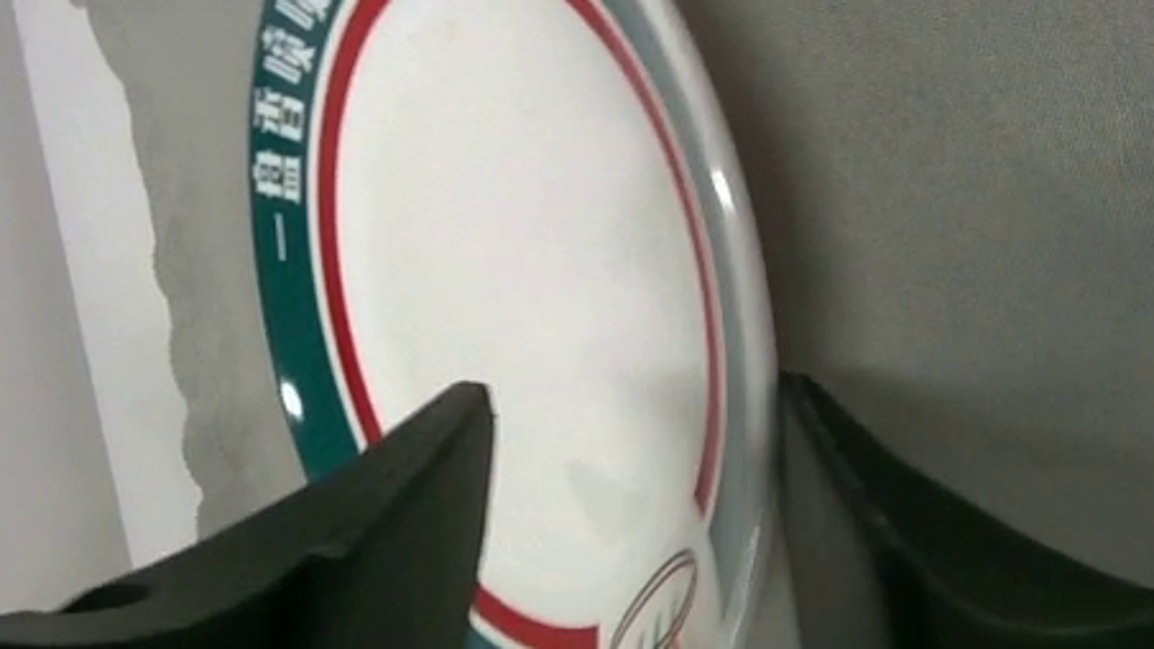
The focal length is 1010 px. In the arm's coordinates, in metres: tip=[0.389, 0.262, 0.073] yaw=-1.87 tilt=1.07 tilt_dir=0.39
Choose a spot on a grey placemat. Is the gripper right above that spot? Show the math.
Grey placemat: pixel (1099, 31)
Where the gripper would land: (722, 378)
Offset right in the picture ≈ 0.053 m
Offset up in the picture ≈ 0.050 m
Picture right, in the arm's axes = (cos(yaw), sin(yaw)) = (cos(-1.87), sin(-1.87)) = (-0.295, -0.956)
Picture up, in the arm's axes = (-sin(yaw), cos(yaw)) = (0.956, -0.295)
Move = offset right * picture right + offset up * picture up = 0.053 * (-0.295, -0.956) + 0.050 * (0.956, -0.295) = (0.032, -0.065) m
Goal = tip + move = (0.389, 0.262) + (0.032, -0.065) = (0.421, 0.197) m
Length of the move = sqrt(0.032^2 + (-0.065)^2) = 0.072 m
Lined up (within 0.02 m)? 0.072 >= 0.02, so no
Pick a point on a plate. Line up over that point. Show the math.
Plate: pixel (483, 223)
Where the gripper would land: (722, 378)
Offset right in the picture ≈ -0.085 m
Offset up in the picture ≈ 0.019 m
Picture right, in the arm's axes = (cos(yaw), sin(yaw)) = (cos(-1.87), sin(-1.87)) = (-0.295, -0.956)
Picture up, in the arm's axes = (-sin(yaw), cos(yaw)) = (0.956, -0.295)
Move = offset right * picture right + offset up * picture up = -0.085 * (-0.295, -0.956) + 0.019 * (0.956, -0.295) = (0.043, 0.076) m
Goal = tip + move = (0.389, 0.262) + (0.043, 0.076) = (0.432, 0.338) m
Length of the move = sqrt(0.043^2 + 0.076^2) = 0.087 m
Lined up already (within 0.02 m)? 0.087 >= 0.02, so no
